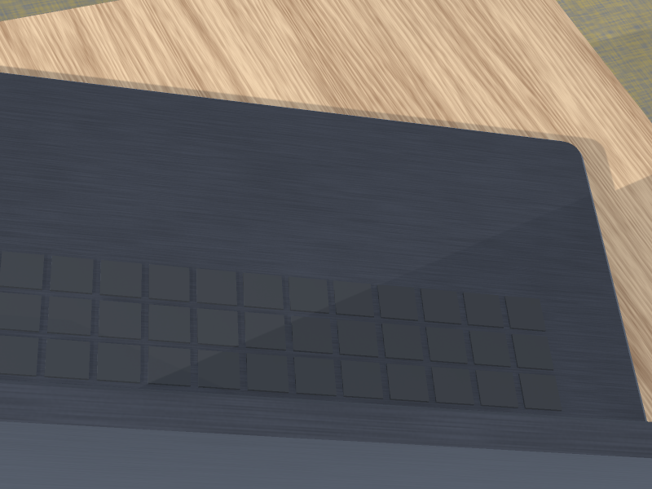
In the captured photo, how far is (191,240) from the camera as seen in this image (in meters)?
0.527

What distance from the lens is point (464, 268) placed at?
21.88 inches

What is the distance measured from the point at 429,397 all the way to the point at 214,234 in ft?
0.361

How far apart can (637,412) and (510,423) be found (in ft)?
0.937

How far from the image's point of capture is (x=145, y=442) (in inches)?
10.01

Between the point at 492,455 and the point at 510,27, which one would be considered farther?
the point at 510,27

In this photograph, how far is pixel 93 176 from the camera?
53.3cm

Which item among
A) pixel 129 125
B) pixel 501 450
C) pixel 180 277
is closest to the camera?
pixel 501 450

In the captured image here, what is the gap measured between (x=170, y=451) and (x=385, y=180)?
32.6cm

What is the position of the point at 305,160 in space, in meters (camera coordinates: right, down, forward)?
(-0.009, -0.037, 0.568)

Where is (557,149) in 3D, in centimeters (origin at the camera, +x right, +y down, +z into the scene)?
(11.0, -4.5, 61.4)

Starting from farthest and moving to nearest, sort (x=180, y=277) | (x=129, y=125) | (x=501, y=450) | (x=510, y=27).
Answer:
1. (x=510, y=27)
2. (x=129, y=125)
3. (x=180, y=277)
4. (x=501, y=450)

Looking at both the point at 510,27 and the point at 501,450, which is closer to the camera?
the point at 501,450

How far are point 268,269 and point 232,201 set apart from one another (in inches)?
1.42

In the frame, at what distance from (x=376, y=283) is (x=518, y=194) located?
9.3cm

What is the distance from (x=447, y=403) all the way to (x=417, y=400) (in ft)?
0.041

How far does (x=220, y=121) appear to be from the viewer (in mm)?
569

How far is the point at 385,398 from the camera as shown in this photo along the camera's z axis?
0.506 metres

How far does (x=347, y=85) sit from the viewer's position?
2.032 feet

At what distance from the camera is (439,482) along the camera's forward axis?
0.288 meters

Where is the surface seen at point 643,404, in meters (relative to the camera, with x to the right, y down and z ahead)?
(0.136, 0.069, 0.553)

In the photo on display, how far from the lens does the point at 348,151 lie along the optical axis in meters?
0.578
